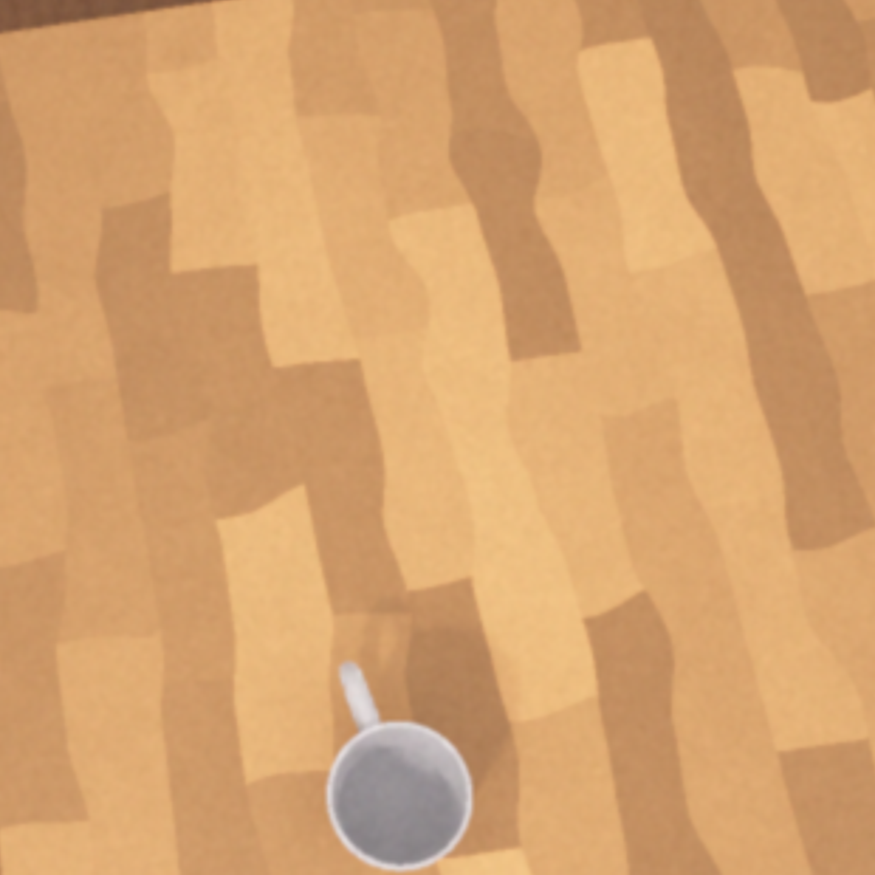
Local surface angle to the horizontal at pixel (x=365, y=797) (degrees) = 0°
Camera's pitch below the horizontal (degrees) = 68°
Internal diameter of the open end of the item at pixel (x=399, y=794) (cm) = 6.9 centimeters
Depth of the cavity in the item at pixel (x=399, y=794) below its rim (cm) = 6.0 centimeters
